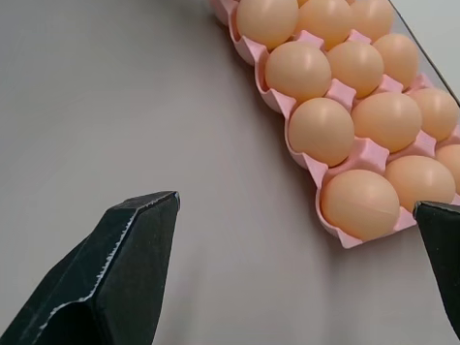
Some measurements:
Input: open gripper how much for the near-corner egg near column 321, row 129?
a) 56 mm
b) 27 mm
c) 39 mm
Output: c
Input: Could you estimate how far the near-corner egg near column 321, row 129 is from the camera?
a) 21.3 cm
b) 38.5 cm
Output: a
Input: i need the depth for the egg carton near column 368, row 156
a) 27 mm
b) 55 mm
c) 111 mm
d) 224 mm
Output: d
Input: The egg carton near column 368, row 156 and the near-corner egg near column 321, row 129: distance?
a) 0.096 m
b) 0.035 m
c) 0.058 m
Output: b
